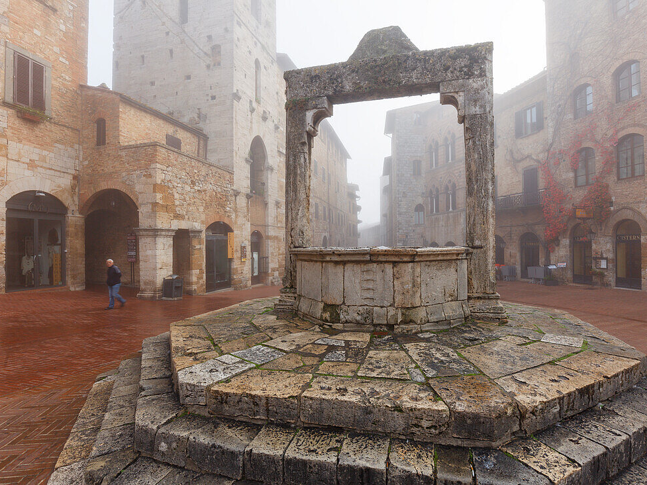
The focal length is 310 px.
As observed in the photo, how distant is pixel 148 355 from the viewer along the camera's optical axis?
3870mm

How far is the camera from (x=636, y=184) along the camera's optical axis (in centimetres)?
1151

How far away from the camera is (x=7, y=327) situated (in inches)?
257

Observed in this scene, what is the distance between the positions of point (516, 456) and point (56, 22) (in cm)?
1733

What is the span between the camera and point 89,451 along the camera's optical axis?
2500 mm

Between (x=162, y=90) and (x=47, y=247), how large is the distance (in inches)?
365

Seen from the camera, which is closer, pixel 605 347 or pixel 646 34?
pixel 605 347

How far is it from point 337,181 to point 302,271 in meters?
28.4

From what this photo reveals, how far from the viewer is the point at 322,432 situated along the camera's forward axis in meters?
2.19

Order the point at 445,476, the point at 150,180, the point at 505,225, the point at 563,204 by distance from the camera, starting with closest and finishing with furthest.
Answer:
the point at 445,476 < the point at 150,180 < the point at 563,204 < the point at 505,225

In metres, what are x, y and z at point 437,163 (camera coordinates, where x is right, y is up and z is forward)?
(8.81, 6.06, 23.06)

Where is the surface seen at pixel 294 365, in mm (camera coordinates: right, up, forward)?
(-261, -1134, 2833)

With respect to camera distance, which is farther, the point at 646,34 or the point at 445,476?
the point at 646,34

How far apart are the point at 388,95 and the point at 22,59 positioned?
1256 cm

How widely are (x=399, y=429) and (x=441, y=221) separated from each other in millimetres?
21602

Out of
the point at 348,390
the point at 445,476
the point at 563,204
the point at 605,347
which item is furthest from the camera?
the point at 563,204

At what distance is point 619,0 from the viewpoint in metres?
12.2

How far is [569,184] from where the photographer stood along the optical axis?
1411cm

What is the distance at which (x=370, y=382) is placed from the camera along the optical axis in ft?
7.98

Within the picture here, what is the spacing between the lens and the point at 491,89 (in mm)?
4543

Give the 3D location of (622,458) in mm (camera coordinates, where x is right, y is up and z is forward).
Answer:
(2021, -1461, 1953)

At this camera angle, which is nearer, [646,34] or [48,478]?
[48,478]

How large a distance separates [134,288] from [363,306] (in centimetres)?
1202
